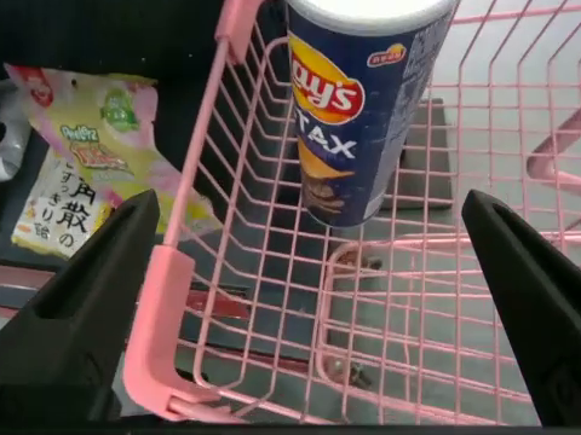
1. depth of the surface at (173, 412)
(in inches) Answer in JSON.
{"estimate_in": 7.2}
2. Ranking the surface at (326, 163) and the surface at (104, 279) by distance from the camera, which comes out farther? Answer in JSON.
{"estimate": "surface at (326, 163)"}
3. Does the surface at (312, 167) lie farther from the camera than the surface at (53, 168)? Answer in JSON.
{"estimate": false}
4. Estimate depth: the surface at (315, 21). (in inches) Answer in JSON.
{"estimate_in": 6.0}
